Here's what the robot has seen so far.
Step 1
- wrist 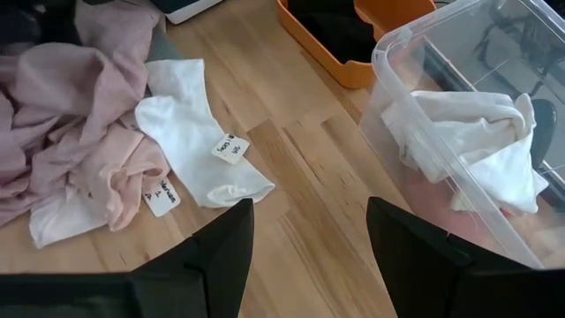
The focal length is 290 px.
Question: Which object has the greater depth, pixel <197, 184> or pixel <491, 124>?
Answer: pixel <197, 184>

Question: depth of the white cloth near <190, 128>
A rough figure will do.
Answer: approximately 36 cm

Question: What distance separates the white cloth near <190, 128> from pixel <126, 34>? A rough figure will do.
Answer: approximately 15 cm

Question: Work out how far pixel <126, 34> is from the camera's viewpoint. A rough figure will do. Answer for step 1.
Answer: approximately 37 cm

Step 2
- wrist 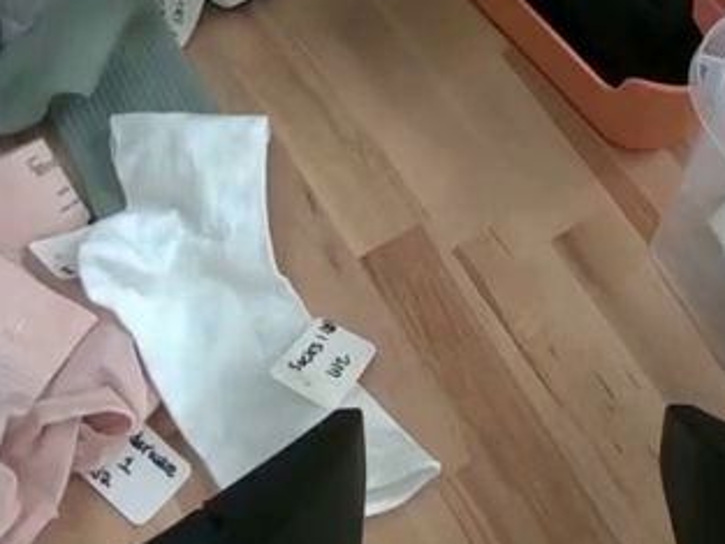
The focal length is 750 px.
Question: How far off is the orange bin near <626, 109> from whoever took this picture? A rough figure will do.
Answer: approximately 37 cm

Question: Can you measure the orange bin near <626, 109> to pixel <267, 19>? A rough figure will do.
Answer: approximately 22 cm

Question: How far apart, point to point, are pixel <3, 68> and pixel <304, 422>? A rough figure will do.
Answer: approximately 25 cm

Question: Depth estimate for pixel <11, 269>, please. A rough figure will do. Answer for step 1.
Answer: approximately 32 cm

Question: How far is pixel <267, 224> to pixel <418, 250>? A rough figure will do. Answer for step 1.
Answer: approximately 29 cm

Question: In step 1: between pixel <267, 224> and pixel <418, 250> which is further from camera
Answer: pixel <267, 224>

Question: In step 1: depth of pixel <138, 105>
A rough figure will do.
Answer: approximately 37 cm

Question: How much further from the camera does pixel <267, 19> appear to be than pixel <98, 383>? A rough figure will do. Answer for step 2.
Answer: approximately 11 cm

